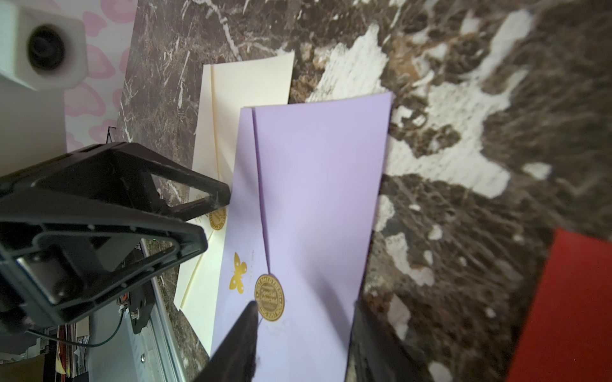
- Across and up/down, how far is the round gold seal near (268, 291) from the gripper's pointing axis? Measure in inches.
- 0.9 in to the left, 0.9 in down.
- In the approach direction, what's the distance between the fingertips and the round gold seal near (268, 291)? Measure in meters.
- Approx. 0.031 m.
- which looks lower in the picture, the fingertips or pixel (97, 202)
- The fingertips.
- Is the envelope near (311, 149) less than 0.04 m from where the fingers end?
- Nope
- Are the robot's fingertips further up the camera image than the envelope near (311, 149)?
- Nope.
